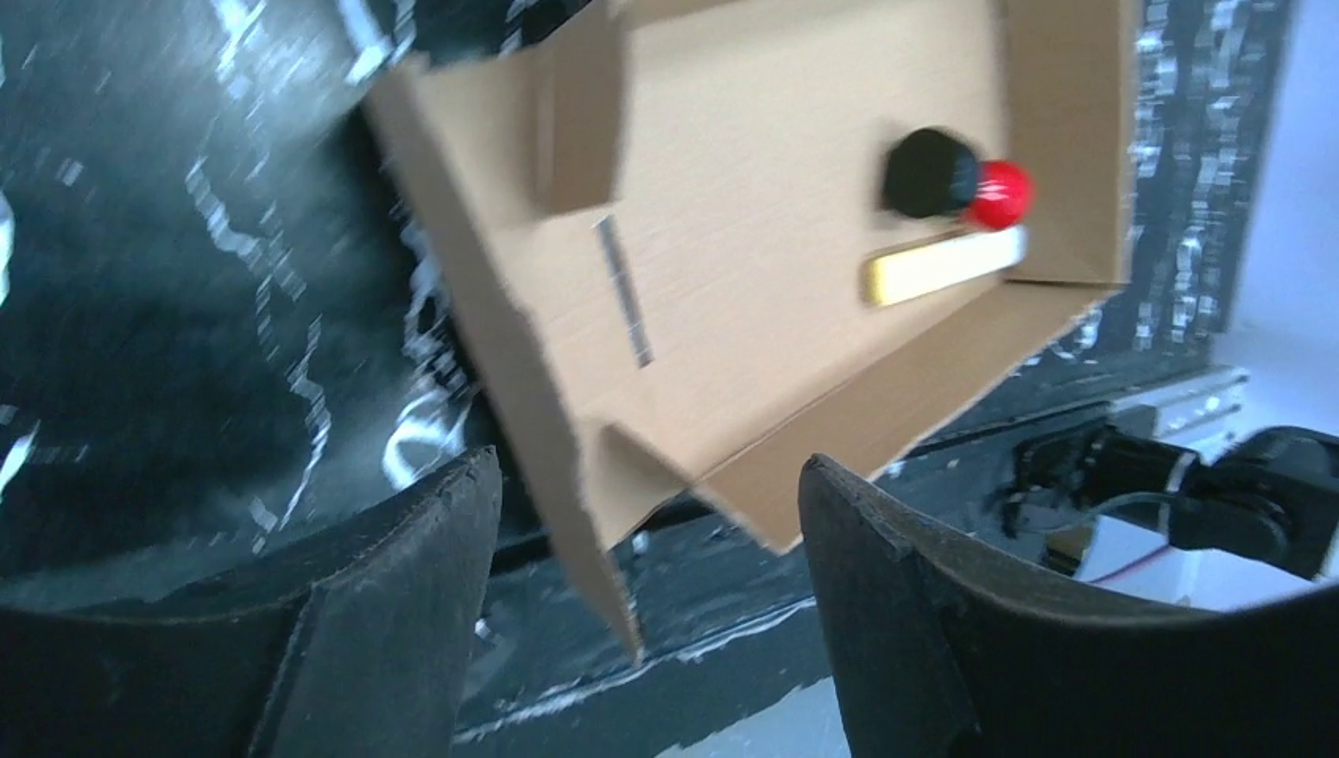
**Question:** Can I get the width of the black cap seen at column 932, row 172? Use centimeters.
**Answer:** Maybe 4.0 centimeters.

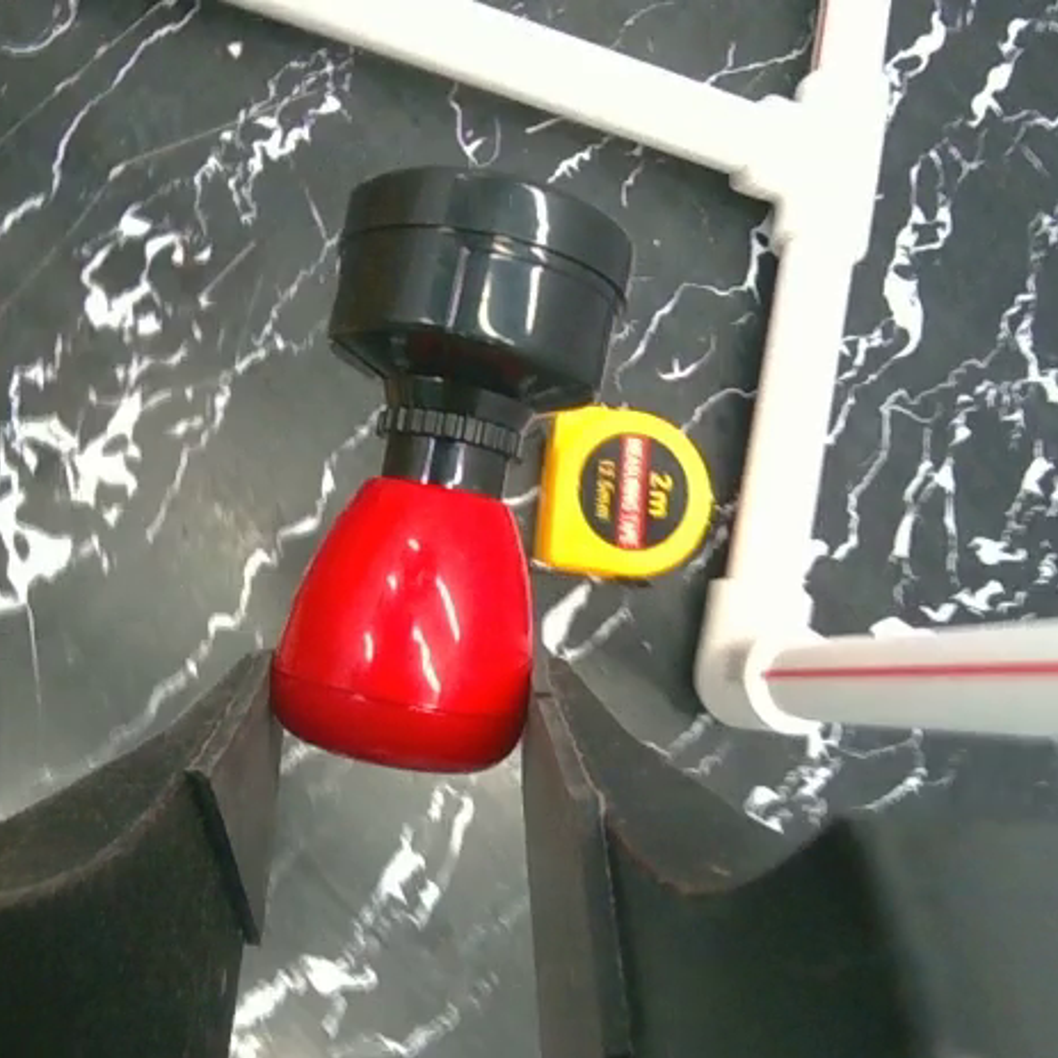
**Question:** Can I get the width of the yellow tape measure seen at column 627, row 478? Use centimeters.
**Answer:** Maybe 6.0 centimeters.

